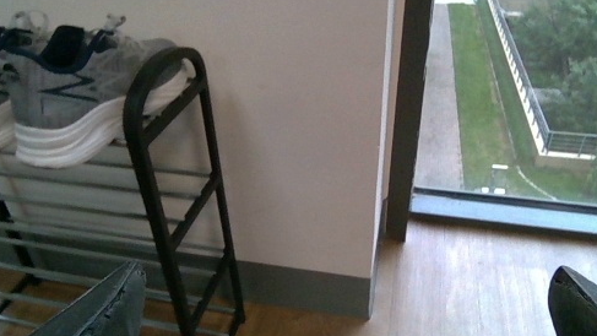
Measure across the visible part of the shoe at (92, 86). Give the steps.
Actual size ≈ 12.9 cm
Opposite edges: (79, 27), (105, 145)
Size in pixels = √((105 - 79)² + (145 - 27)²) = 121 px
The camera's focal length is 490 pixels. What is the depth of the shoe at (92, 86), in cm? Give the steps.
Distance = focal length × actual size / size in pixels = 490 × 12.9 / 121 = 52.2 cm
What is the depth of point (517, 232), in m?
1.126
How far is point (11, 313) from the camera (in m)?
0.945
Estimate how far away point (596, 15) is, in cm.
87.9
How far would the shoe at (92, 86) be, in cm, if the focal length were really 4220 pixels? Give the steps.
Distance = focal length × actual size / size in pixels = 4220 × 12.9 / 121 = 449.9 cm
